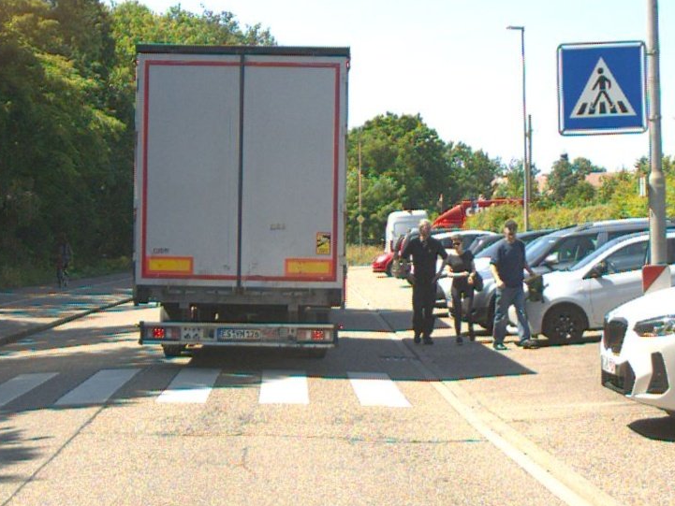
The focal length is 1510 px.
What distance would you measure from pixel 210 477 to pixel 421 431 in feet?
11.0

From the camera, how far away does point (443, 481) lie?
982cm

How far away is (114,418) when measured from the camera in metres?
13.1

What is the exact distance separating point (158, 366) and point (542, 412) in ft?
20.4

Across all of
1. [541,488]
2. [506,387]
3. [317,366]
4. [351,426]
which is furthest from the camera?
[317,366]

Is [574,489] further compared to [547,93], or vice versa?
[547,93]

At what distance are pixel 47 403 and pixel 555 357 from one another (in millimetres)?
7060

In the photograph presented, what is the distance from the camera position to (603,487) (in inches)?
374

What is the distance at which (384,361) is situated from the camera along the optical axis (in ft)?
65.4

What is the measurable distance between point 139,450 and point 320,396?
13.9ft

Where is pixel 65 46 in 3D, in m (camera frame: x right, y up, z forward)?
(-12.15, 8.79, 66.91)

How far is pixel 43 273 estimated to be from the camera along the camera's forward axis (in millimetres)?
54797

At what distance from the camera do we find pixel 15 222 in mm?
51945

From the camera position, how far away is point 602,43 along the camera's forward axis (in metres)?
14.3

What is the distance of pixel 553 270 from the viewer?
2205cm

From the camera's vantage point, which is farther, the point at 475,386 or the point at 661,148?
the point at 661,148

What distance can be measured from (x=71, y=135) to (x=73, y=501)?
50496 millimetres

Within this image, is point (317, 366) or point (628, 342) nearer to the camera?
point (628, 342)

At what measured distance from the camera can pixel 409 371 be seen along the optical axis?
18.4 m

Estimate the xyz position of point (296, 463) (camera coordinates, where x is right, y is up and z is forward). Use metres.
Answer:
(-0.29, -1.40, 10.49)

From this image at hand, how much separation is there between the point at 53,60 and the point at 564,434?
49.3 metres

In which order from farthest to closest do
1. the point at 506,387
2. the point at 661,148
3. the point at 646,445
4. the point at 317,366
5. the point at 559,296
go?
the point at 661,148
the point at 559,296
the point at 317,366
the point at 506,387
the point at 646,445

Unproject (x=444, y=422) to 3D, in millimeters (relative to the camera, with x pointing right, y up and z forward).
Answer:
(928, -1413, 13264)
